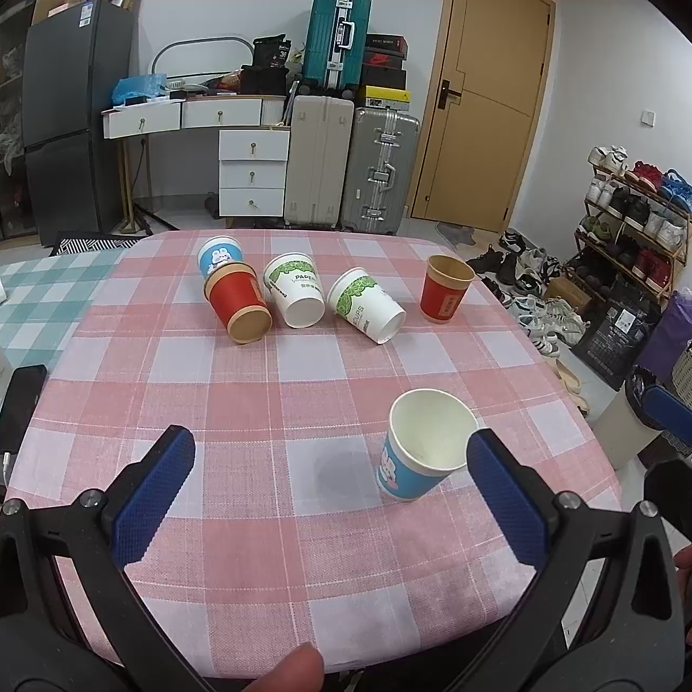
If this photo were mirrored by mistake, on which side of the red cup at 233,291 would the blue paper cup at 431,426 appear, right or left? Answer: left
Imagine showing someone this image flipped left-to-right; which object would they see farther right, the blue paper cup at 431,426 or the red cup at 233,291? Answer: the red cup
